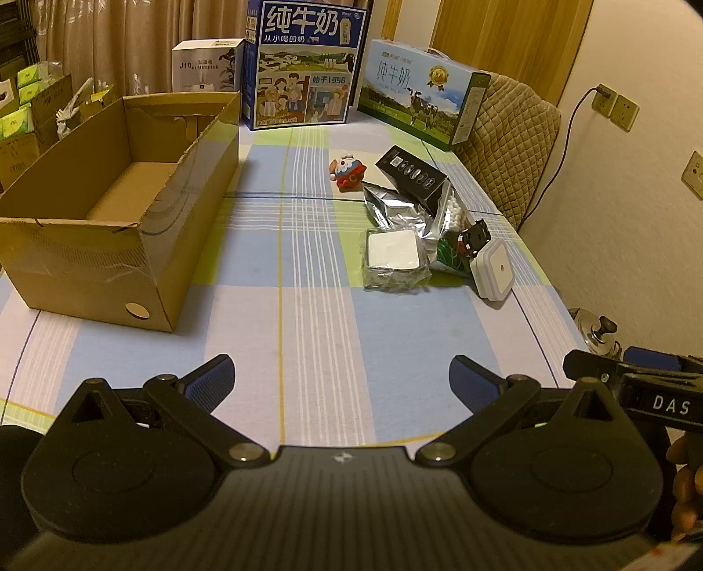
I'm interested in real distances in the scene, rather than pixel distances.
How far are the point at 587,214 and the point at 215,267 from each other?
1002mm

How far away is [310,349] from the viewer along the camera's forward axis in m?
0.300

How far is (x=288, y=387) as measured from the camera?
27.0 cm

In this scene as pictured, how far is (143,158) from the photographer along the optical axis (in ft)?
1.543

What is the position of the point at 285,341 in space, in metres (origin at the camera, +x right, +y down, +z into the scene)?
(-0.054, 0.059, 0.301)

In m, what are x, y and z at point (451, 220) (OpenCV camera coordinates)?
(0.130, -0.069, 0.374)

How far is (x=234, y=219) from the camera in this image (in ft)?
1.352

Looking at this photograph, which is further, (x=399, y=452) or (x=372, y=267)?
(x=372, y=267)

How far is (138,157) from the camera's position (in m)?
0.467

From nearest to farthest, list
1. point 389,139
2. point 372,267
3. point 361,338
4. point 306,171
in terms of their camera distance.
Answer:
point 361,338 → point 372,267 → point 306,171 → point 389,139

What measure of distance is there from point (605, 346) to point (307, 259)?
690 millimetres

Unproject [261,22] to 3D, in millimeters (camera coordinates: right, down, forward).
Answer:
(-146, -456, 440)

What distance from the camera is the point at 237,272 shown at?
350 mm

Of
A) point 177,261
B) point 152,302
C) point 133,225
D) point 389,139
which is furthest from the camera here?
point 389,139

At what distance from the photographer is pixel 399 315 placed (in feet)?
1.136

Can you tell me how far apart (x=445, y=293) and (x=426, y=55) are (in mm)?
556

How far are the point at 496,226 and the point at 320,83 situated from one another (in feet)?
1.472

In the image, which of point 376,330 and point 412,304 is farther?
point 412,304

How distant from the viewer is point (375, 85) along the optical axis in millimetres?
708

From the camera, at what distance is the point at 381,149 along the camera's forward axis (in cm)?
63.1

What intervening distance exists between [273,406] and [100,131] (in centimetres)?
45.5

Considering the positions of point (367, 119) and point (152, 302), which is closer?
point (152, 302)

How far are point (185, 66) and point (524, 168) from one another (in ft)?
3.284
